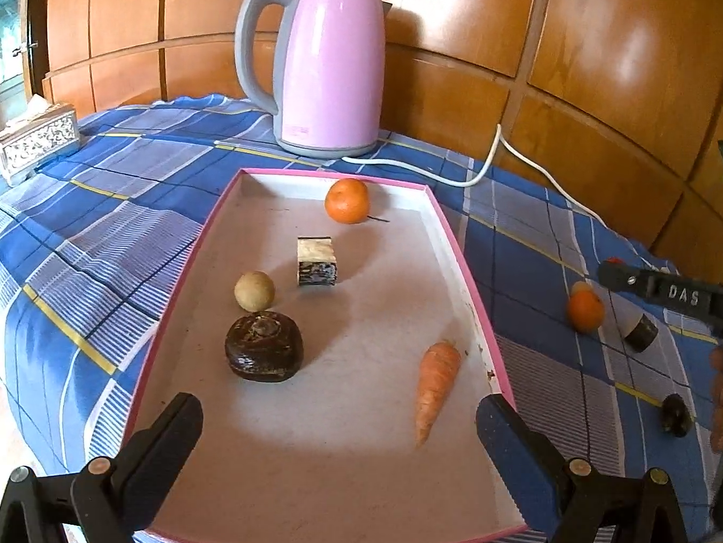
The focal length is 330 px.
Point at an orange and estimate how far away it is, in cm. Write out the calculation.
Location: (348, 203)
Endpoints: (324, 201), (369, 201)
Size in the image = 369 - 324 = 45 px
Actual size ≈ 3.7 cm
Distance = focal length × actual size / size in the image = 330 × 3.7 / 45 = 27.1 cm
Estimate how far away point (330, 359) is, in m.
0.186
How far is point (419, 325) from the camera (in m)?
0.212
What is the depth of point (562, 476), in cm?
5.7
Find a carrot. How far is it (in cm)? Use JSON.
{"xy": [441, 363], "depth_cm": 17.0}
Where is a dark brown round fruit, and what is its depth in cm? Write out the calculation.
Location: (265, 341)
Endpoints: (225, 346), (302, 346)
Size in the image = 302 - 225 = 77 px
Actual size ≈ 4.0 cm
Distance = focal length × actual size / size in the image = 330 × 4.0 / 77 = 17.1 cm
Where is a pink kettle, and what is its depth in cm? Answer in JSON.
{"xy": [324, 102], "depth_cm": 33.4}
